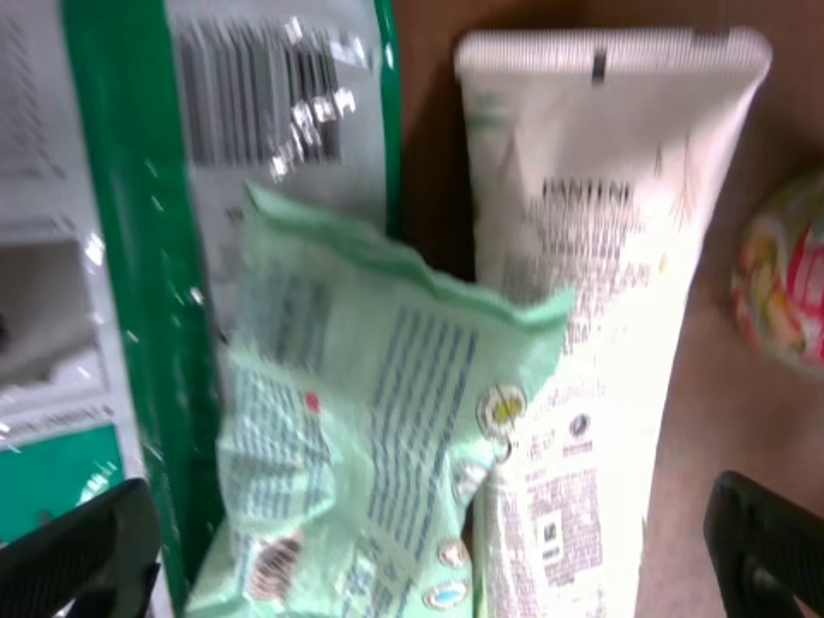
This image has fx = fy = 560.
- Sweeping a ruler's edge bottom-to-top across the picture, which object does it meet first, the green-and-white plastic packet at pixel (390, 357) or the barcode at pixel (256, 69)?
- the green-and-white plastic packet
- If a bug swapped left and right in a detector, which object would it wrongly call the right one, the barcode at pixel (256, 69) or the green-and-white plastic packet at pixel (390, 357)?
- the barcode
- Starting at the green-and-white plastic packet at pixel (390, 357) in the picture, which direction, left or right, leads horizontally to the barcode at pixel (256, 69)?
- left
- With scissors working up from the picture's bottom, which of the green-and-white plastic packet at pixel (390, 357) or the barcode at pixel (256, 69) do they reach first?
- the green-and-white plastic packet
